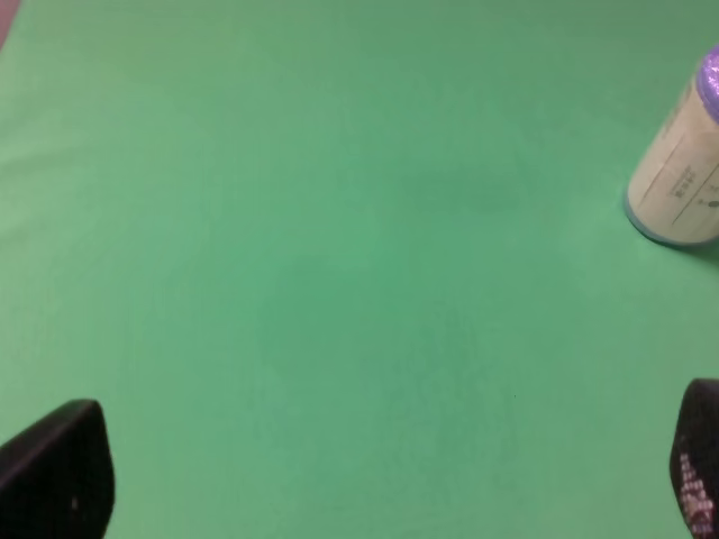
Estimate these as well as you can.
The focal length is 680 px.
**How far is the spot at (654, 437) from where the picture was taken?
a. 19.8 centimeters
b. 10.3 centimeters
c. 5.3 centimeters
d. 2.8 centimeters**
b

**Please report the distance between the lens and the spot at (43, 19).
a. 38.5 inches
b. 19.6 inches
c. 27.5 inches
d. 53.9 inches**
b

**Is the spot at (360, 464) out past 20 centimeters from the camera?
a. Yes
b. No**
a

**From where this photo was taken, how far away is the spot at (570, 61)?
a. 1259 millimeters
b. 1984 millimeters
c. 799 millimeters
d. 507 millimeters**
d

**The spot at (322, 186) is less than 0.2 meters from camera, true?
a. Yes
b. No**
b

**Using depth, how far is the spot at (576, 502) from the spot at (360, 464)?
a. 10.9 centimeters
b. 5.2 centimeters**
a

